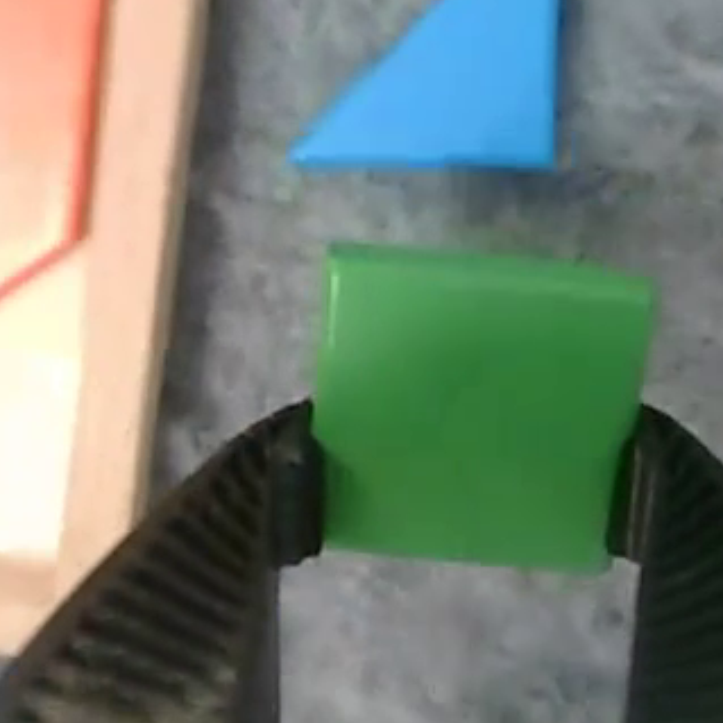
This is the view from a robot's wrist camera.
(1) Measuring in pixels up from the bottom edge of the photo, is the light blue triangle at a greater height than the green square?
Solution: yes
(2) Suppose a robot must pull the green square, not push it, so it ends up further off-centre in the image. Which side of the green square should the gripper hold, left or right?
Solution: right
